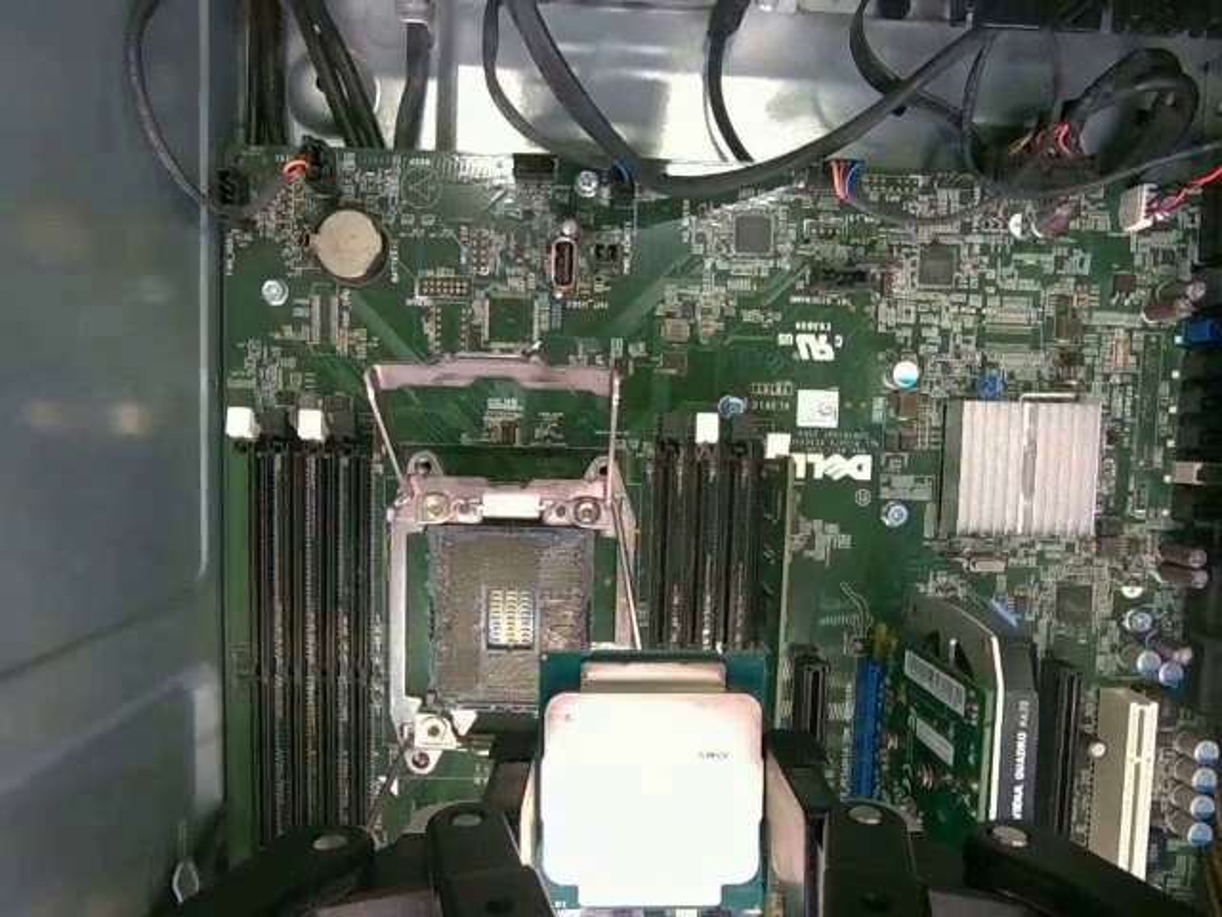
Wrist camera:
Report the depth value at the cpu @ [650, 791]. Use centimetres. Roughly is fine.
It's roughly 14 centimetres from the lens.

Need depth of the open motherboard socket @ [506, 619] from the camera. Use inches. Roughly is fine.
The camera is 9 inches from the open motherboard socket @ [506, 619].

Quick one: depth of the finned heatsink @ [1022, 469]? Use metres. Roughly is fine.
That's 0.23 metres.

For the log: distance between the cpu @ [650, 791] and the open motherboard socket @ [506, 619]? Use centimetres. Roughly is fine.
Around 11 centimetres.

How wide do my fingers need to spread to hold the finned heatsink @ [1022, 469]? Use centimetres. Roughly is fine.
Best guess: 5 centimetres.

